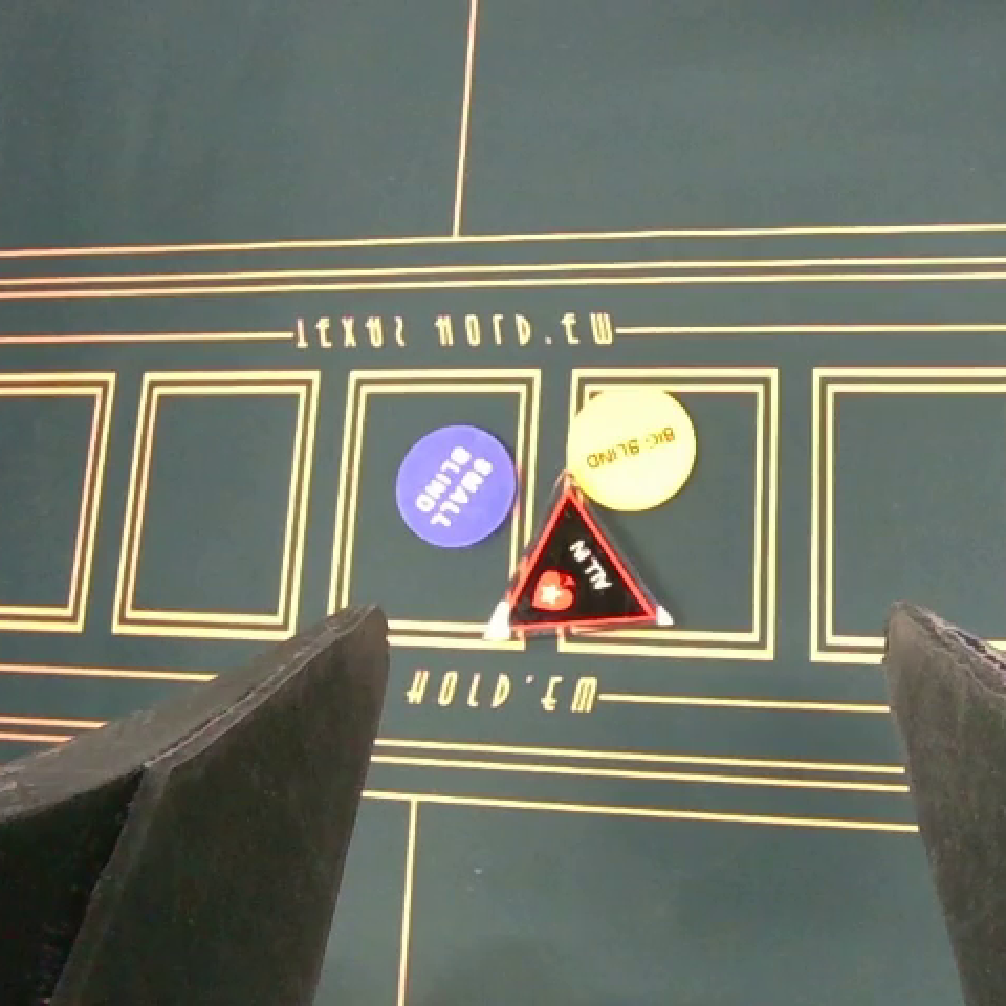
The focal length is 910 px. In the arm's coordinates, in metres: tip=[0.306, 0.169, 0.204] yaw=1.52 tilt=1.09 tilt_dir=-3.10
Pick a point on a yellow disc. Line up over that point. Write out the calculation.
Yellow disc: at (631, 439)
Going straight down, the gripper lands at: (717, 726)
Offset right in the image ≈ -0.028 m
Offset up in the image ≈ 0.105 m
Image right, in the arm's axes = (cos(yaw), sin(yaw)) = (cos(1.52), sin(1.52)) = (0.051, 0.999)
Image up, in the arm's axes = (-sin(yaw), cos(yaw)) = (-0.999, 0.051)
Move = offset right * image right + offset up * image up = -0.028 * (0.051, 0.999) + 0.105 * (-0.999, 0.051) = (-0.106, -0.023) m
Target = tip + move = (0.306, 0.169) + (-0.106, -0.023) = (0.200, 0.146) m
Length of the move = sqrt((-0.106)^2 + (-0.023)^2) = 0.108 m
Lined up before the move (within 0.02 m)? 0.108 >= 0.02, so no
